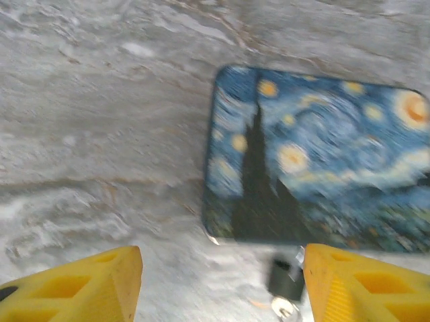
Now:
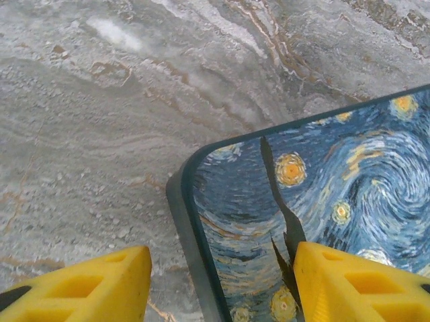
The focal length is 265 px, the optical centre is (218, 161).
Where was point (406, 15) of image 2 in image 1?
out of view
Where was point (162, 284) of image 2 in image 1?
[182, 189]
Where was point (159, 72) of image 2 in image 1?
[166, 66]
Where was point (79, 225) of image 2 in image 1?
[131, 158]
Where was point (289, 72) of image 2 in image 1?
[253, 51]
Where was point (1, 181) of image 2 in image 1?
[89, 138]
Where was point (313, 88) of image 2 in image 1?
[271, 58]
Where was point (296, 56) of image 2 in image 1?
[257, 39]
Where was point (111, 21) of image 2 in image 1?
[134, 43]
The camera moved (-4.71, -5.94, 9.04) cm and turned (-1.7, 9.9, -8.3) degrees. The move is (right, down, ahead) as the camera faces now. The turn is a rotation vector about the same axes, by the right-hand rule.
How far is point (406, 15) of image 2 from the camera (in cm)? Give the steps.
Match in image 1: out of view, so can't triangulate
Estimated depth ≈ 24.3 cm
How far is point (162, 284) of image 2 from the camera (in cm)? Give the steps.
Match in image 1: (182, 189)
Lens distortion: small
Without the rotation = (182, 189) rotated by (1.7, -9.9, 8.3) degrees = (131, 173)
Parallax in y = 173 - 284 = -111 px
Pixels from centre = 173 - 161 = 12 px
Depth = (focal length × move down - pixels from centre × move ahead) / parallax = (265 × (-5.94) - 12 × 9.04) / (-111) = (-1574.1 - 108.48) / (-111) = -1682.58 / (-111) = 15.2 cm
